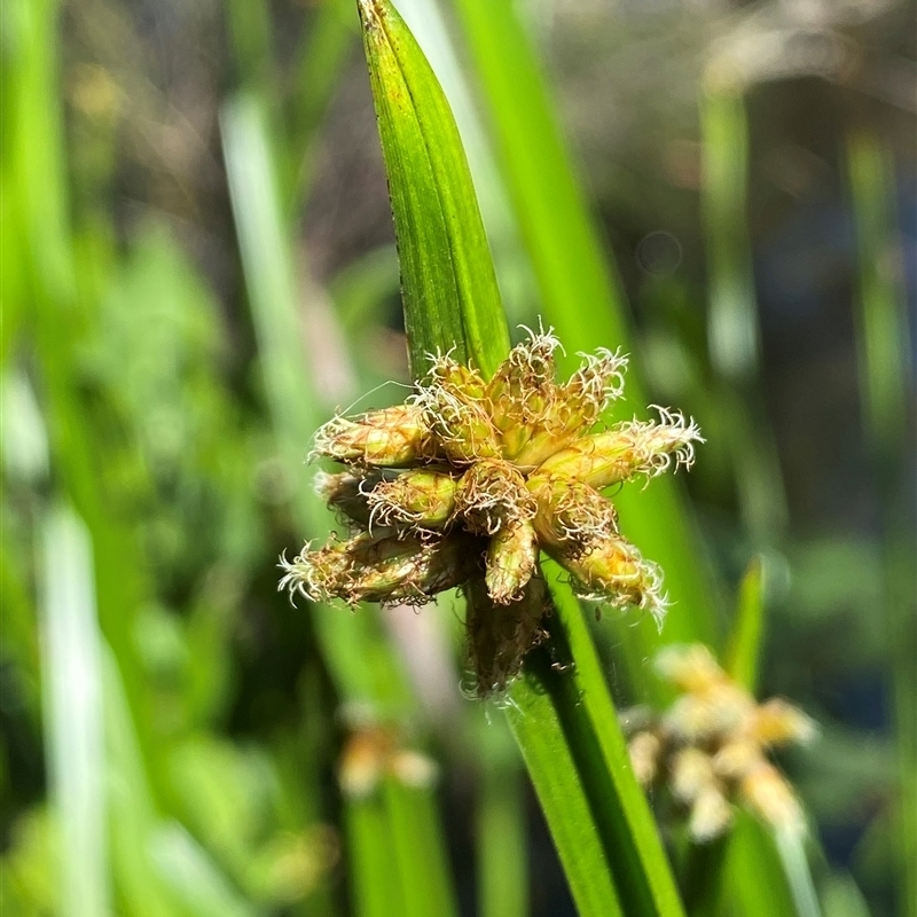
Teleop here, how wide is the yellow-brown bud located at (378,569) so I can set the jaws?
4 millimeters
The length of the yellow-brown bud located at (378,569) is what?
12 millimeters
What is the depth value of the yellow-brown bud located at (378,569)?
84 millimeters
wondering how long the brown dried floret located at (491,495) is
28 millimeters
Compute the norm of the vector from the brown dried floret located at (491,495) to the yellow-brown bud located at (378,569).
9 millimeters
